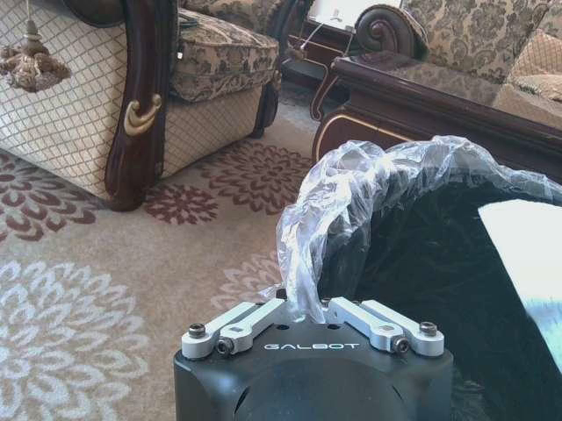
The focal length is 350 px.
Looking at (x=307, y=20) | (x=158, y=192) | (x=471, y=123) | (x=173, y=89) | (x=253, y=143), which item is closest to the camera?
(x=471, y=123)

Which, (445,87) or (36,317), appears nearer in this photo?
(36,317)

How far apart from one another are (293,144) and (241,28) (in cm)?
62.1

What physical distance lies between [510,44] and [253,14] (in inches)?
62.80

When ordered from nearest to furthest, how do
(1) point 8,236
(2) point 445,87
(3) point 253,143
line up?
1. (2) point 445,87
2. (1) point 8,236
3. (3) point 253,143

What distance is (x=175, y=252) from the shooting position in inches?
33.26

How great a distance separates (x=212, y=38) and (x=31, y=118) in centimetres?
49.0

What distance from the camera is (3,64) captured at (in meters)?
0.556

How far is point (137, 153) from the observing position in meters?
0.843

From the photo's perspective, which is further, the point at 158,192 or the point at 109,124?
the point at 158,192

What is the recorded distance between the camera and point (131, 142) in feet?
2.661

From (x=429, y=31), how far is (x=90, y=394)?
237.0cm

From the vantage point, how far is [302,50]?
185.3 cm

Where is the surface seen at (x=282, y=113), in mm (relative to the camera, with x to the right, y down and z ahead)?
(-2, -595, 2012)

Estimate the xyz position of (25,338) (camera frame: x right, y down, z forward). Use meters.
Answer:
(-0.436, 0.208, 0.582)

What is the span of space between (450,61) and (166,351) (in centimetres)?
221.2

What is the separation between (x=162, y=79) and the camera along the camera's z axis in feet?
2.685

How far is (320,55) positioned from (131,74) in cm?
137.8

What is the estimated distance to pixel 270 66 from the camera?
3.973ft

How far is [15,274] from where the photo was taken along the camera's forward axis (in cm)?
67.9

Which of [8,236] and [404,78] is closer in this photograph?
[404,78]

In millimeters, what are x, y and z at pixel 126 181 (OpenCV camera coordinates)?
(-385, -85, 847)

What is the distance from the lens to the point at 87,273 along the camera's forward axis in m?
0.725
